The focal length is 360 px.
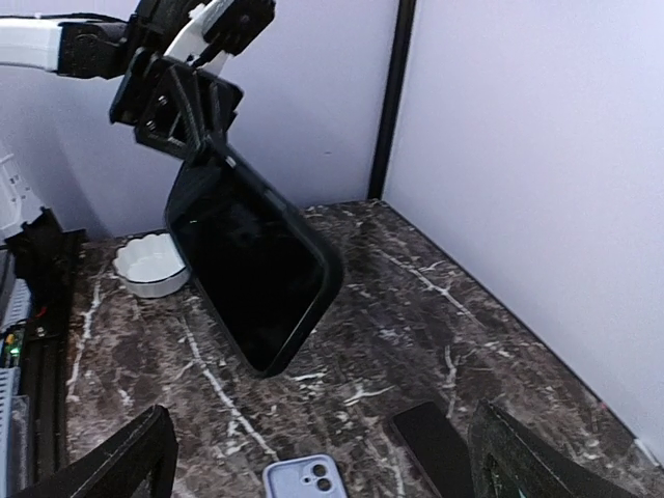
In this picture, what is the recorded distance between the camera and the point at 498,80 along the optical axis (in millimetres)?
548

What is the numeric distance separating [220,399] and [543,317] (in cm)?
54.3

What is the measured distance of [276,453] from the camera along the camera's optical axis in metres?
0.34

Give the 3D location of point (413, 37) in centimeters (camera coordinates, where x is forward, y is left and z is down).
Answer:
(70.9, -21.2, -49.3)

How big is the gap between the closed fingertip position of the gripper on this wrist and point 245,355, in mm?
84

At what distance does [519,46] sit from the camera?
0.49m

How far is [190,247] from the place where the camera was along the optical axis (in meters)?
0.21

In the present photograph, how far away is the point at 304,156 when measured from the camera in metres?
0.80

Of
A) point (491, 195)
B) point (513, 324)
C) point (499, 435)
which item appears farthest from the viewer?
point (491, 195)

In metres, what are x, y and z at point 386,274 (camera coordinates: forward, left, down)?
(0.639, -0.116, 0.045)

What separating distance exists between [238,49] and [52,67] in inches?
7.91

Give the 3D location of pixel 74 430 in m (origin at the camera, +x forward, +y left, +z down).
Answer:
(0.311, 0.293, 0.212)

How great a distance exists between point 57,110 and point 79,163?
0.381ft

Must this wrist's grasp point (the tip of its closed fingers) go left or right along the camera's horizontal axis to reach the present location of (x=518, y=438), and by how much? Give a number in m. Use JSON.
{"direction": "right", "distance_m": 0.048}

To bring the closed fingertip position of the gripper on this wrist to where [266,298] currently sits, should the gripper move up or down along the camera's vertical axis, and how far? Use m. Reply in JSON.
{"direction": "up", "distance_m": 0.029}

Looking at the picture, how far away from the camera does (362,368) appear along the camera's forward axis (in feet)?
1.50

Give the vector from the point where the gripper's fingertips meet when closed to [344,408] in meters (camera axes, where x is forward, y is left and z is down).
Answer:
(0.310, -0.027, 0.141)

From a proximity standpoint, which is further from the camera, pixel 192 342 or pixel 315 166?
pixel 315 166

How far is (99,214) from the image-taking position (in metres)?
0.64

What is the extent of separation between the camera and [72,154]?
553 millimetres

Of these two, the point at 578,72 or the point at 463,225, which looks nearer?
the point at 578,72

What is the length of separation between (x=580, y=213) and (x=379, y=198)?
1.824ft

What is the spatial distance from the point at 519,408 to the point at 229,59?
77.2 cm

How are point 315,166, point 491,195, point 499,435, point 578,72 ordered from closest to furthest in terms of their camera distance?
point 499,435
point 578,72
point 491,195
point 315,166

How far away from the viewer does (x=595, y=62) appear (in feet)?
1.23

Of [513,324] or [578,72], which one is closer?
[578,72]

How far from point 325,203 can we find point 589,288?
64.0cm
